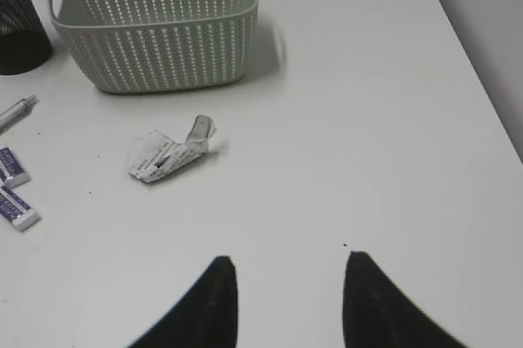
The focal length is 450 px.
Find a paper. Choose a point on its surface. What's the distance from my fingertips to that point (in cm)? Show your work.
Where the fingertips would meet: pixel (293, 290), depth ≈ 12.1 cm
Paper: pixel (157, 156), depth ≈ 42.9 cm
Forward = object depth - fingertip depth = 42.9 - 12.1 = 30.8 cm
Right of the fingertips ≈ -13.1 cm
Down from the fingertips ≈ -6.3 cm
Distance = sqrt(forward^2 + right^2 + down^2) = sqrt(30.8^2 + (-13.1)^2 + (-6.3)^2) = 34.1 cm
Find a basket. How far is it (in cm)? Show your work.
Location: (134, 41)
Opposite edges: (64, 42), (251, 42)
Span in pixels = 251 - 64 = 187 px
True span ≈ 18.4 cm
Depth = focal length * true span / span in pixels = 450 * 18.4 / 187 = 44.3 cm
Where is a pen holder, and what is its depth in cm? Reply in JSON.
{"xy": [25, 46], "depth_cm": 51.5}
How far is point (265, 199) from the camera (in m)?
0.42
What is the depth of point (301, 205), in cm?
41.5
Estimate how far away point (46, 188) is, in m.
0.42
